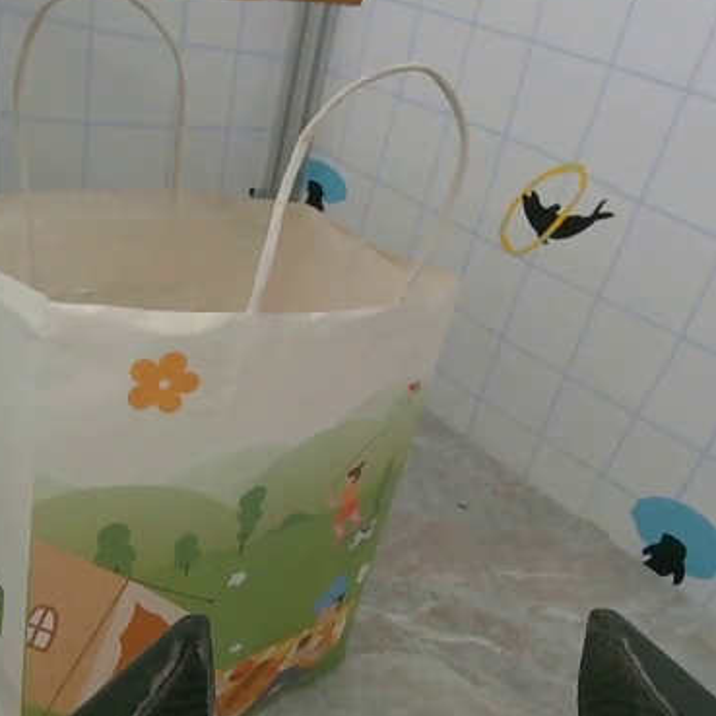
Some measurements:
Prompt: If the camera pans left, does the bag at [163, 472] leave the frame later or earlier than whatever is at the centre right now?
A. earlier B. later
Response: B. later

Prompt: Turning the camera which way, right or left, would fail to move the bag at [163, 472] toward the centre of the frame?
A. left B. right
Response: B. right

